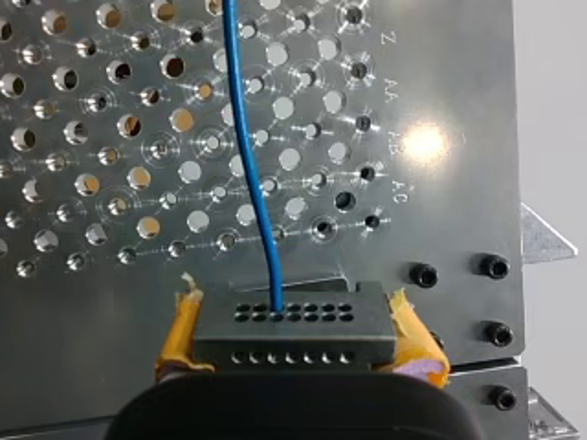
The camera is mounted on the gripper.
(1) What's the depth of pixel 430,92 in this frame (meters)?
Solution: Approximately 0.220 meters.
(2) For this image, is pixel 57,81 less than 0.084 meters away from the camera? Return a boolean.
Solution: False
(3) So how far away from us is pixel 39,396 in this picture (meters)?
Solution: Approximately 0.228 meters.
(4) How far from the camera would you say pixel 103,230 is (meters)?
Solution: Approximately 0.219 meters.
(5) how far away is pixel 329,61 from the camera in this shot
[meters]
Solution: Approximately 0.215 meters.
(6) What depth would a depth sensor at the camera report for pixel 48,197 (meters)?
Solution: Approximately 0.215 meters.
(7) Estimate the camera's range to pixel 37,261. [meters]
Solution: Approximately 0.219 meters.
